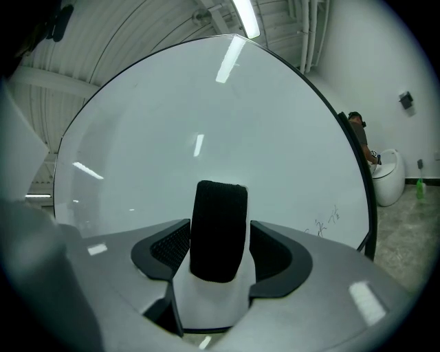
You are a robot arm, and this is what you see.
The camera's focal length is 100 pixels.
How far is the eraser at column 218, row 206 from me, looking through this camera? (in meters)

0.100 m

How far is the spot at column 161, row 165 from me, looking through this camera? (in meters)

0.143 m

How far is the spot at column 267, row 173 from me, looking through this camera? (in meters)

0.140 m

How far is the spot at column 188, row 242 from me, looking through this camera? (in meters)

0.098 m

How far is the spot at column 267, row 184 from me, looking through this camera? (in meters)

0.138 m

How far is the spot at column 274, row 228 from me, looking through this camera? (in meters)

0.081 m

